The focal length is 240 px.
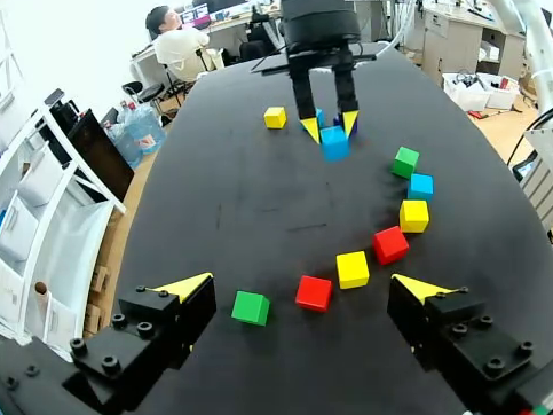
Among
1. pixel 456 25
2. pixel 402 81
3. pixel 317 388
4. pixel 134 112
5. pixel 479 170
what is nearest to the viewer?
pixel 317 388

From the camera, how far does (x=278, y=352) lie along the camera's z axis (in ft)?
0.74

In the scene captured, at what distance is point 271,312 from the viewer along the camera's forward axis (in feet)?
0.84

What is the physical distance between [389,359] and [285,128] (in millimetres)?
407

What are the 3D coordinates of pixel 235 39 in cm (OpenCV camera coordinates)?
(-55.0, -198.8, 235.7)

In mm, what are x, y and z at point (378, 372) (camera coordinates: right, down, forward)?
(97, 171, 187)

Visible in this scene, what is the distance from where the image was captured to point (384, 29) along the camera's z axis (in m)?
2.00

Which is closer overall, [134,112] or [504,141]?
[504,141]

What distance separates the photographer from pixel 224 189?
38.2 centimetres

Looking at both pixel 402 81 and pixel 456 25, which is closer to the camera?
pixel 402 81

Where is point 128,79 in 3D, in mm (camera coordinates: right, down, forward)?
(-1764, -1415, 2120)

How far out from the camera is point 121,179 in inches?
64.89

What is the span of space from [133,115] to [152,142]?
1.016ft

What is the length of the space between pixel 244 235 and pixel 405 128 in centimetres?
33.3

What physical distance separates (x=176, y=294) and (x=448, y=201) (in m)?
0.34

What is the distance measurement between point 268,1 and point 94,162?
8.183 ft

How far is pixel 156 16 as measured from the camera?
4.107 ft

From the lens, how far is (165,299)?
7.2 cm

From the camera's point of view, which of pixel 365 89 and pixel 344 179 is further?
pixel 365 89

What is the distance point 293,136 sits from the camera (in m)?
0.42

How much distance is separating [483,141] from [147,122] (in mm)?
2160

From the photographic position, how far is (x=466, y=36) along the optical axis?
1.09m

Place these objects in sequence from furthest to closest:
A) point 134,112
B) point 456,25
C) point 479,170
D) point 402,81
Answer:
point 134,112, point 456,25, point 402,81, point 479,170
